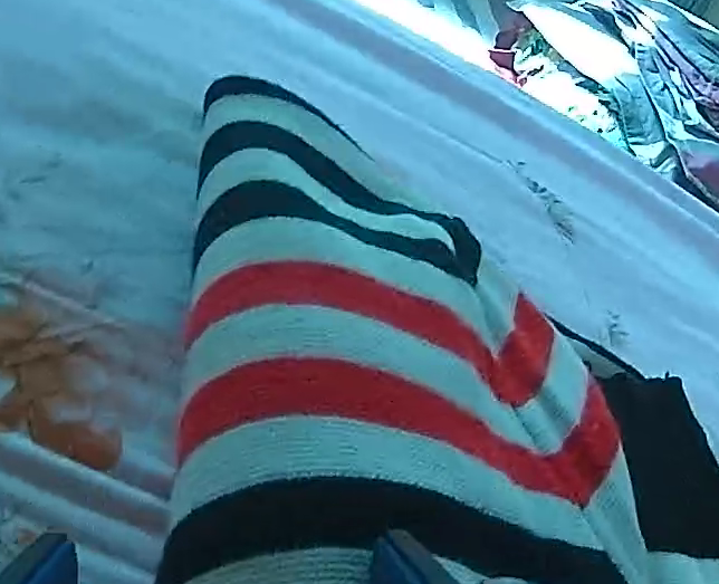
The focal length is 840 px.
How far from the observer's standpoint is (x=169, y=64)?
0.371m

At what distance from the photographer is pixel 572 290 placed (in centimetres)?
43.4

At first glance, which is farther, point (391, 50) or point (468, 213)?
point (391, 50)

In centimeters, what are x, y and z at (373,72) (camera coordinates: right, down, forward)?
(1.0, -12.9, 47.9)

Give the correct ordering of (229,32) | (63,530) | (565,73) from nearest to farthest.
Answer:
(63,530) < (229,32) < (565,73)

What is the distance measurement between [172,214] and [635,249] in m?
0.319

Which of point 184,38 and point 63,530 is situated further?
point 184,38

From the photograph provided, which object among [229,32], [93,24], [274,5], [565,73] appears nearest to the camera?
[93,24]

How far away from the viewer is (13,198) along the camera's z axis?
26.9 cm

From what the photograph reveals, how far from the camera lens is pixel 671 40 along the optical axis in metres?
1.249

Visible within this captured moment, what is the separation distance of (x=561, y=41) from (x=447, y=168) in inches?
41.53

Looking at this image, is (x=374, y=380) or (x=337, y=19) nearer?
(x=374, y=380)

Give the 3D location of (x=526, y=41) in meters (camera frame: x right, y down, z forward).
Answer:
(0.328, -0.477, 1.525)

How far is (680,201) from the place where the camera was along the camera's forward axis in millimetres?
612

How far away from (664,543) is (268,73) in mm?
288

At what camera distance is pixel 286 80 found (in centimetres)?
41.7

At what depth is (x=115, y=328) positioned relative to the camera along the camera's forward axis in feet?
0.841

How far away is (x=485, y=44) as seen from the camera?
156.5cm

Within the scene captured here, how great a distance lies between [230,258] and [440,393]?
69mm

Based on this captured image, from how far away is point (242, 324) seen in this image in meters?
0.210

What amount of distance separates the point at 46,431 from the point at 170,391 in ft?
0.145

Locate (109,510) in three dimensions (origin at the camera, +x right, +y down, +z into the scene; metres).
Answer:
(-0.066, 0.058, 0.210)

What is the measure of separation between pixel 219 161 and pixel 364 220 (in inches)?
2.13
